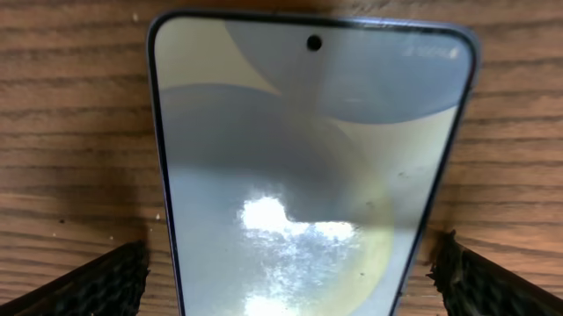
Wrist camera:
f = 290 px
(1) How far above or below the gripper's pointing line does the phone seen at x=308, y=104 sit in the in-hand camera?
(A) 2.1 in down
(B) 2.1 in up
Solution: B
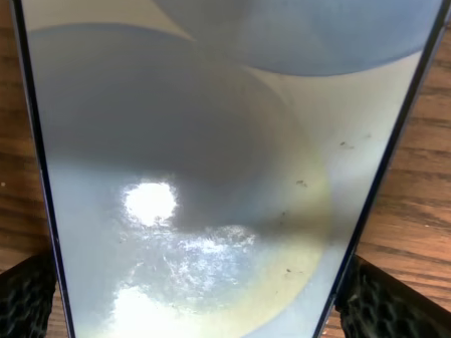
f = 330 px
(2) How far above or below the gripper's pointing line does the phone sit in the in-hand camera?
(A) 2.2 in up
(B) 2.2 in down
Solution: A
